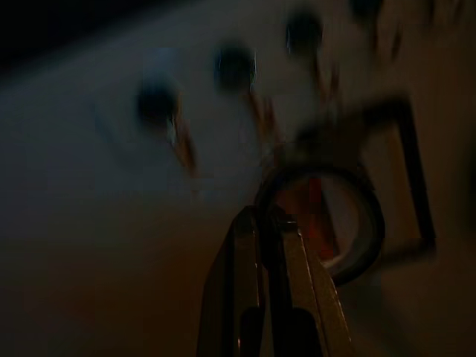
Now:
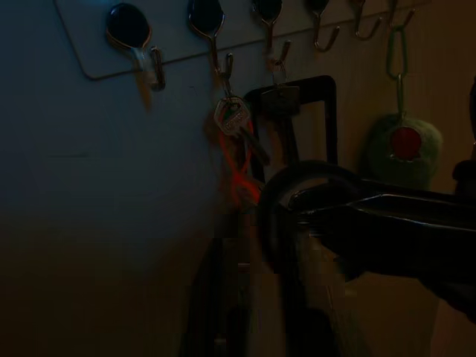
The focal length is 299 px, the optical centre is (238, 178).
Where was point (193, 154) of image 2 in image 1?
hidden
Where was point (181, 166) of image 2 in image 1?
hidden
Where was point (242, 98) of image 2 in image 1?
[294, 140]
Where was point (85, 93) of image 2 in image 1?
[135, 175]
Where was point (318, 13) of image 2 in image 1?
[370, 21]
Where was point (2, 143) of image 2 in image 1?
[75, 235]
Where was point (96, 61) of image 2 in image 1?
[138, 144]
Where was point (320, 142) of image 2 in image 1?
[405, 165]
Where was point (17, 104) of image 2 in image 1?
[81, 199]
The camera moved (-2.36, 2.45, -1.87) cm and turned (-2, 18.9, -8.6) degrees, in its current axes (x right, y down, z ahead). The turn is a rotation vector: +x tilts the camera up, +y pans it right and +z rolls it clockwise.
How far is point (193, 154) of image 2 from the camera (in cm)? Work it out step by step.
In image 1: hidden, so can't triangulate
Depth ≈ 19.0 cm
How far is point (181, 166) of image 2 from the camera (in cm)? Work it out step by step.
In image 1: hidden, so can't triangulate
Depth ≈ 18.9 cm
